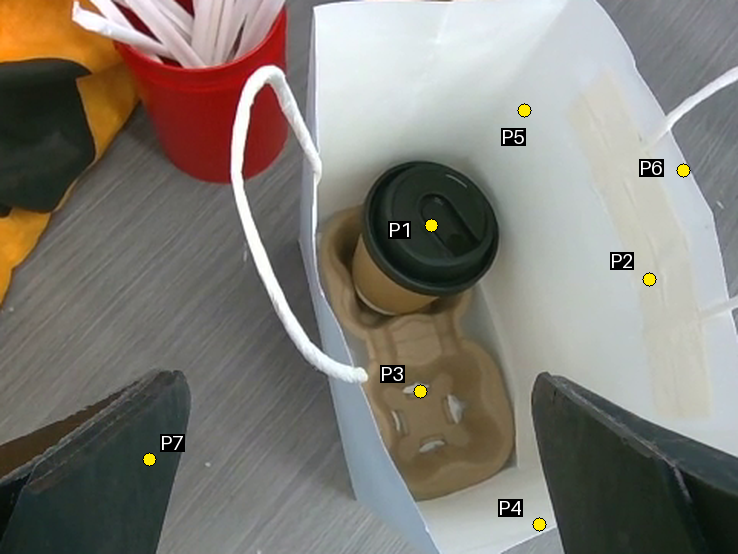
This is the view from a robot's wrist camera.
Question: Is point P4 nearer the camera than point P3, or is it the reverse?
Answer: point P4

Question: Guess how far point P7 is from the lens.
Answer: 12.1 centimetres

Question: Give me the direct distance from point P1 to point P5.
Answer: 8.7 centimetres

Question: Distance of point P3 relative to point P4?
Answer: 23.9 centimetres

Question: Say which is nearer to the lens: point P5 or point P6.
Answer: point P6

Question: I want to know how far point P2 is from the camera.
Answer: 26.4 centimetres

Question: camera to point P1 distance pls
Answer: 36.3 centimetres

